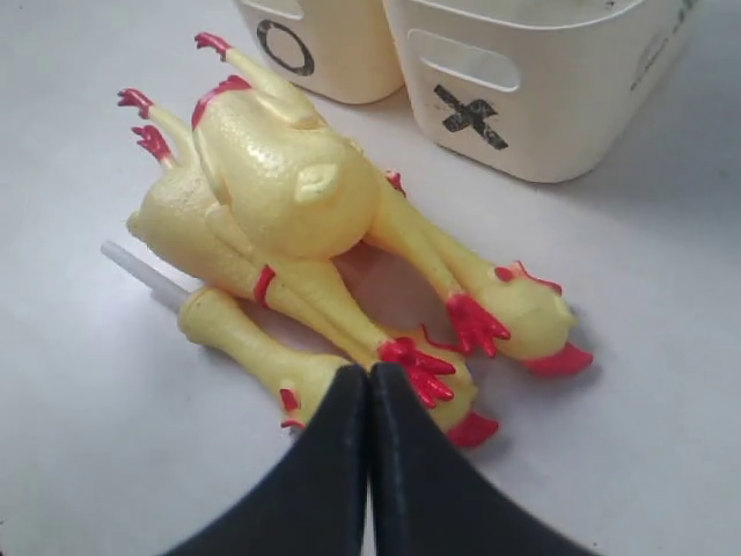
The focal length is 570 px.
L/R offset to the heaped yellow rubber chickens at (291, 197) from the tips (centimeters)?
left 3.7 cm
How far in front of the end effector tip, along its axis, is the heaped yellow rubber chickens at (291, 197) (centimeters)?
17.8 cm
